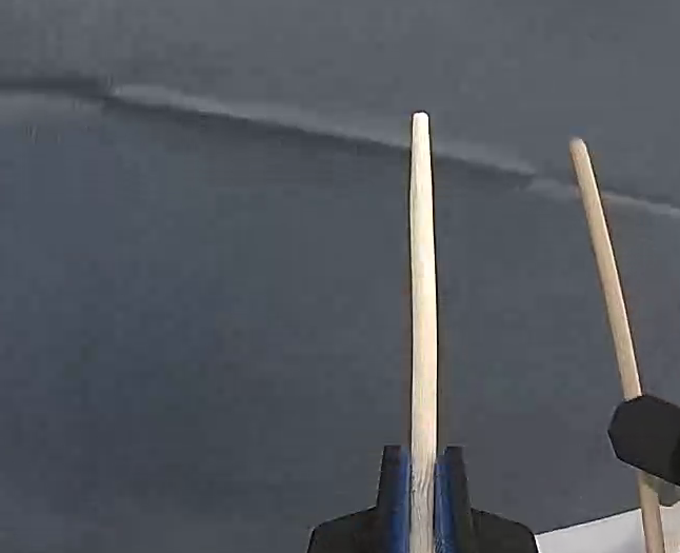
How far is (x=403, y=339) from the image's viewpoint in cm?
34.0

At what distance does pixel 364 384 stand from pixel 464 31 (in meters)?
0.189

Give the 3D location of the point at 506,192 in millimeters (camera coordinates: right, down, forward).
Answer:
(84, -43, 317)

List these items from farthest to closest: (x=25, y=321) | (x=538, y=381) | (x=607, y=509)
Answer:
(x=607, y=509)
(x=538, y=381)
(x=25, y=321)

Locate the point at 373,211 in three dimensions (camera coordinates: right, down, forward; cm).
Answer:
(1.5, -3.0, 29.7)

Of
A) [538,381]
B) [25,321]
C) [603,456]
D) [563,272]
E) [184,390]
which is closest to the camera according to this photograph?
[25,321]

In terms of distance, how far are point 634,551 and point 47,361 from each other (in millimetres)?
545

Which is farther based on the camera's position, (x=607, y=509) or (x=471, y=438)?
(x=607, y=509)

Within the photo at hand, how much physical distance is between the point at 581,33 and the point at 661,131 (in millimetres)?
90

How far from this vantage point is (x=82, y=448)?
0.303m

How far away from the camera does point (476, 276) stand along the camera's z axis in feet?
1.105

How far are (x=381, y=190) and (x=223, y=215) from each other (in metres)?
0.073

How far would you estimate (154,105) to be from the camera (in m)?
0.240

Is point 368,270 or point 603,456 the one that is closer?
point 368,270

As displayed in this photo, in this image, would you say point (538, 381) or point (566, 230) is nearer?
point (566, 230)

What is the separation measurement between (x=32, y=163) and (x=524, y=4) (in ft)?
0.732

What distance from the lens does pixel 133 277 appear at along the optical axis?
27.1 centimetres

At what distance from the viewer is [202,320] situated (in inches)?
11.53

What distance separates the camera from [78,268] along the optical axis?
10.22 inches

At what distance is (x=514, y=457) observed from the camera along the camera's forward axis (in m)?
0.432

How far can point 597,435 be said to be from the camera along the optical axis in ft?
1.513

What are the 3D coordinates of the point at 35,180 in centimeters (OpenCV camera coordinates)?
(-12.2, -3.9, 23.6)

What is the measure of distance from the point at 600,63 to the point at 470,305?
147mm
